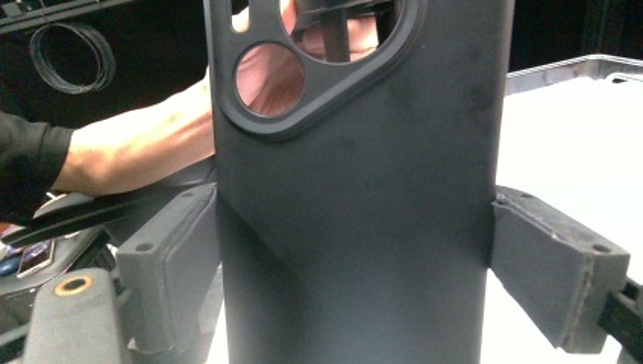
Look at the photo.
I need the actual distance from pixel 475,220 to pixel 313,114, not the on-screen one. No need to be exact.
Roughly 46 millimetres in a straight line.

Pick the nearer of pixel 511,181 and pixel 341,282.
That's pixel 341,282.

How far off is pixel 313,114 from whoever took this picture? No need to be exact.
That's 72 millimetres.

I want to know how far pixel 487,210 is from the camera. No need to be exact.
The camera is 79 millimetres from pixel 487,210.

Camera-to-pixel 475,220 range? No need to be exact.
Pixel 475,220 sits about 78 millimetres away.

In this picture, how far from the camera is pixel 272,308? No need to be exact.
It's about 79 millimetres away.

